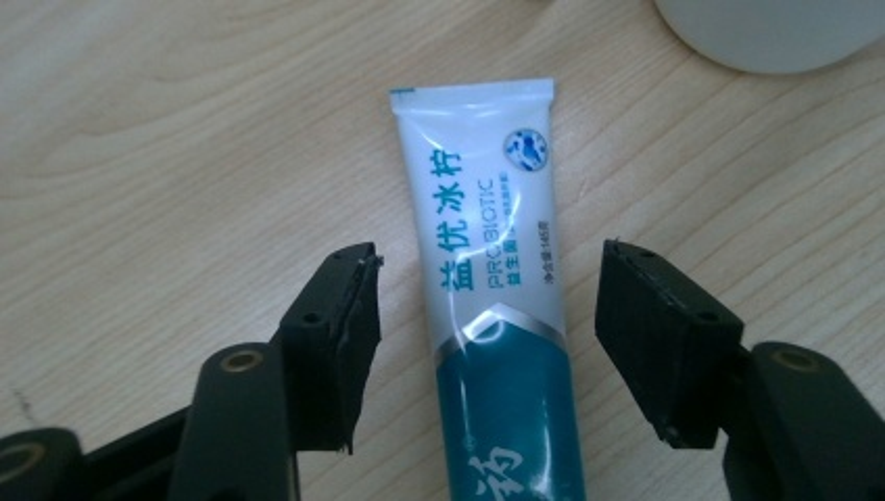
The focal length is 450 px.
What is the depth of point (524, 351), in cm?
11.3
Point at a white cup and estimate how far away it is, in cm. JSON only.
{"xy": [760, 36], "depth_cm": 11.2}
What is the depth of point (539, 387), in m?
0.111
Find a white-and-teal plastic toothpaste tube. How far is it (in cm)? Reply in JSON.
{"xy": [474, 128], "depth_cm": 12.4}
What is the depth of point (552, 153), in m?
0.127
